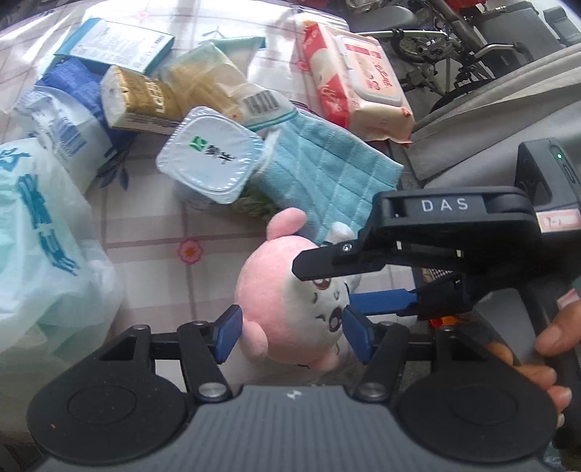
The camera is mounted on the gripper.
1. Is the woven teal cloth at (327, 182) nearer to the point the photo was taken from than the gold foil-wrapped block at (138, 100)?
no
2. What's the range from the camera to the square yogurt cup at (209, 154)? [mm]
174 millimetres
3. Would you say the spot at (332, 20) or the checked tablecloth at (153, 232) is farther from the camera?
the spot at (332, 20)
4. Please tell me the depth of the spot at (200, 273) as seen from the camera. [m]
0.21 metres
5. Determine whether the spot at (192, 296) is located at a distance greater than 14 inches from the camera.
no
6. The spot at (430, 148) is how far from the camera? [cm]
91 centimetres
